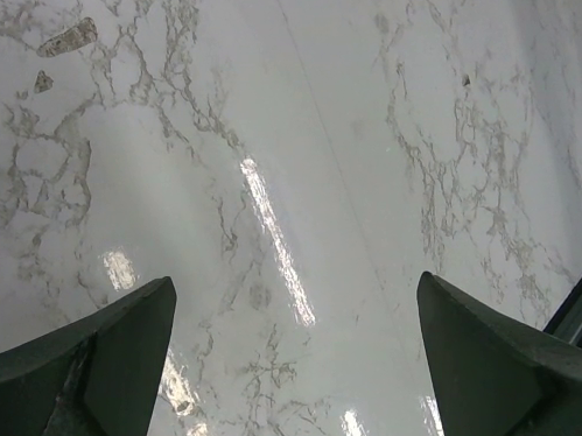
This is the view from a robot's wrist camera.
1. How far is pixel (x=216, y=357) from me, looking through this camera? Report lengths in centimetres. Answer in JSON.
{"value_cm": 20.3}
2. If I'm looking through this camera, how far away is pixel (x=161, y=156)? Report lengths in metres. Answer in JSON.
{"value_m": 0.197}
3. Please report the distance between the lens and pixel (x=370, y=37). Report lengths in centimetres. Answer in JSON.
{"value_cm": 28.8}
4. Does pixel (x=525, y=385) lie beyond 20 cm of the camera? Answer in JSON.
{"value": false}
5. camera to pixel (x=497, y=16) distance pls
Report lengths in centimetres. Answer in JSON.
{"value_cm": 39.4}
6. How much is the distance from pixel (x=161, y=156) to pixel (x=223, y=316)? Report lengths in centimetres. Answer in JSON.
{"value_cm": 7.6}
